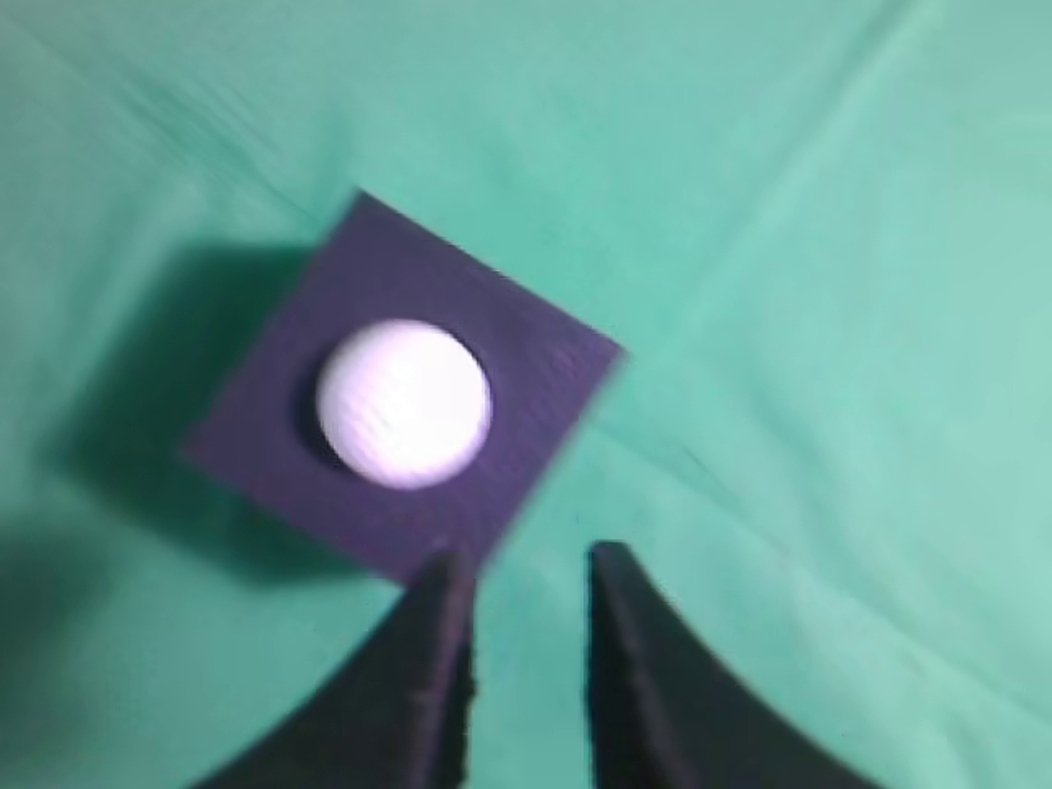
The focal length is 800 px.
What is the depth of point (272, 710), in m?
0.291
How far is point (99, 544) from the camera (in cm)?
29.4
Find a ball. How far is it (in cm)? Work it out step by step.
Position in the image: (403, 403)
Opposite edges: (345, 463), (462, 346)
Size in the image = √((462 − 345)² + (463 − 346)²) = 165 px
Actual size ≈ 4.2 cm
Distance = focal length × actual size ÷ size in the image = 800 × 4.2 ÷ 165 = 20.4 cm
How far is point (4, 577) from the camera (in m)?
0.294
